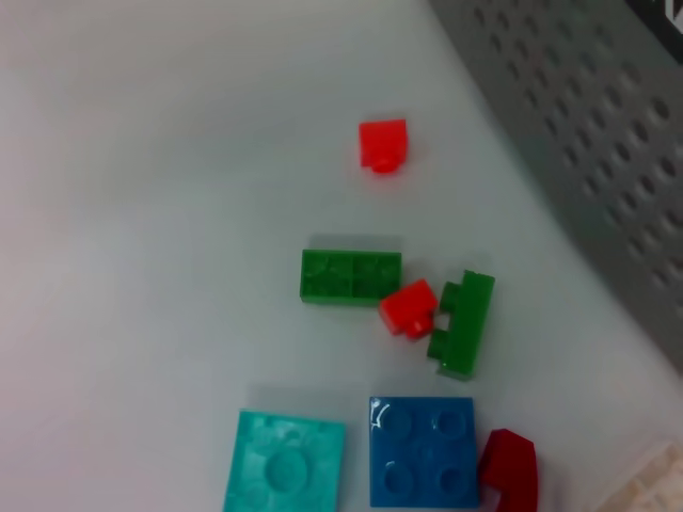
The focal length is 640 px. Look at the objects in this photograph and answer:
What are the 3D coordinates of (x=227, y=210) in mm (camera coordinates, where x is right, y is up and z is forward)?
(-42, 17, 223)

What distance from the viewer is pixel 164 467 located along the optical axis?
0.650ft

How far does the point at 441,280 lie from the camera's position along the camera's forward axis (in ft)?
0.703

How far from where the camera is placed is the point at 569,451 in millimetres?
197

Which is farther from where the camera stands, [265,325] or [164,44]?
[164,44]

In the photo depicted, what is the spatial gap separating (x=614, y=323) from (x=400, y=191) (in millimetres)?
82

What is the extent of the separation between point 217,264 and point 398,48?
0.104 m

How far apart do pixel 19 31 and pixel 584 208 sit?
0.701 ft

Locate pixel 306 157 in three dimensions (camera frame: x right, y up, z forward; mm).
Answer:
(-15, 36, 229)

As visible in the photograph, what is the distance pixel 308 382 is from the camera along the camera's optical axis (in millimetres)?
205

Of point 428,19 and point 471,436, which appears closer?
point 471,436

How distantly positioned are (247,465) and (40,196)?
11.9cm

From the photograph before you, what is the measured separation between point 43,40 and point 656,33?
0.703 feet

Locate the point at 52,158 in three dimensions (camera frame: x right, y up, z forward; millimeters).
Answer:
(-104, 36, 231)

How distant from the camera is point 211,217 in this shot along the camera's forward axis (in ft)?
0.731

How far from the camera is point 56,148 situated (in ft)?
0.760

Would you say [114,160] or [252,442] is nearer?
[252,442]

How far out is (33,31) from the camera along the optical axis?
247 millimetres

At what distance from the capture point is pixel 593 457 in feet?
0.646

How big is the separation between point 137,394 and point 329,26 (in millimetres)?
149

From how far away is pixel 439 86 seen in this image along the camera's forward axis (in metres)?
0.236
